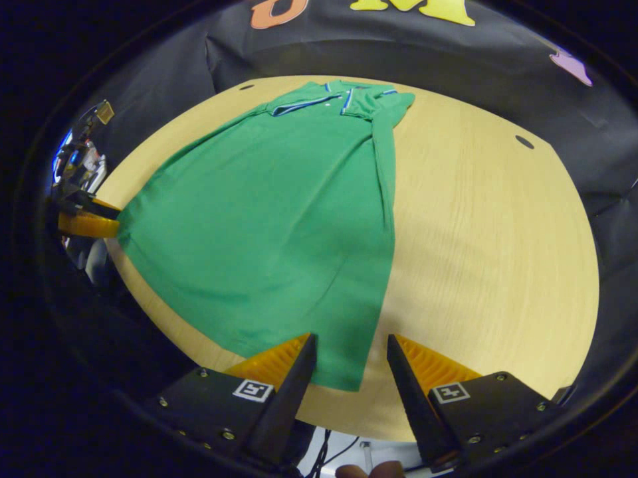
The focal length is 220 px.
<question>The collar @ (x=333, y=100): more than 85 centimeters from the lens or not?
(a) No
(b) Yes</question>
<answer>(a) No</answer>
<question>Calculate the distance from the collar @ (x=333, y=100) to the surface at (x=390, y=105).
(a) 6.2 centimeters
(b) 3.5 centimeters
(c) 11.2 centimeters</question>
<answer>(c) 11.2 centimeters</answer>
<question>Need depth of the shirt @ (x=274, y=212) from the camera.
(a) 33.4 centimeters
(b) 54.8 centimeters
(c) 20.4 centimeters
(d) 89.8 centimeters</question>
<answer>(c) 20.4 centimeters</answer>
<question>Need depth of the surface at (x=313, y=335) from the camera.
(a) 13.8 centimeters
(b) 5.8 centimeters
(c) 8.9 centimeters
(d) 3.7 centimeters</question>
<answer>(a) 13.8 centimeters</answer>
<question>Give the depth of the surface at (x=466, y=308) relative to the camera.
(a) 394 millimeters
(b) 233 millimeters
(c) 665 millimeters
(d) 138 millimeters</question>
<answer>(d) 138 millimeters</answer>
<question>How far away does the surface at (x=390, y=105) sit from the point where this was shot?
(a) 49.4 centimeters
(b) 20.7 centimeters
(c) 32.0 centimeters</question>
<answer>(c) 32.0 centimeters</answer>
